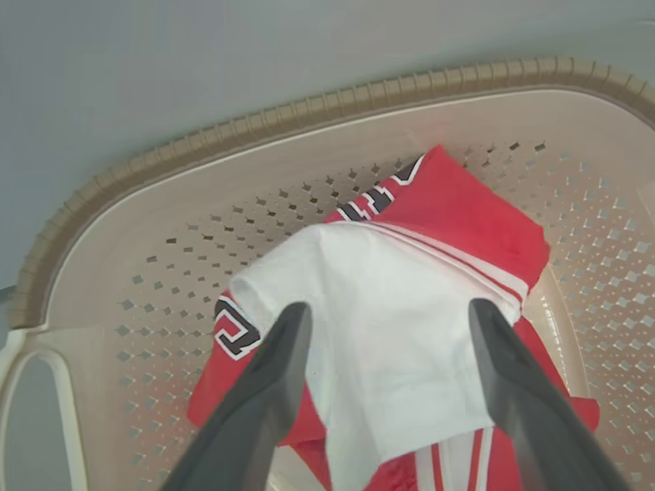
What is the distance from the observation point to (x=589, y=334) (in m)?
0.273

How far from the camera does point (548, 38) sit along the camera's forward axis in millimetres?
206

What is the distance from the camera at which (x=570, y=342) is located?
0.291 m

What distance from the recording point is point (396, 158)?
224 mm

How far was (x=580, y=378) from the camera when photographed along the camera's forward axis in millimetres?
281

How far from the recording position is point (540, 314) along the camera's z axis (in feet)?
0.976
